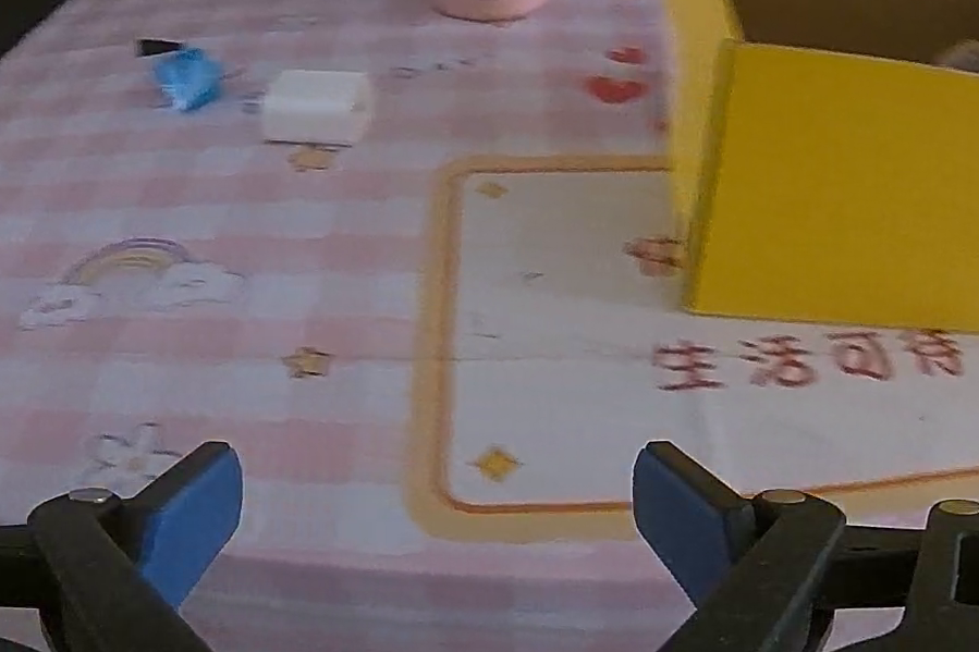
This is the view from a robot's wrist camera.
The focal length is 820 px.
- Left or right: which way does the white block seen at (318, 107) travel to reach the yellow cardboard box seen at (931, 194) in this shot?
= right
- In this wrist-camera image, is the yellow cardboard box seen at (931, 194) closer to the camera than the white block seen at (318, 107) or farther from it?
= closer
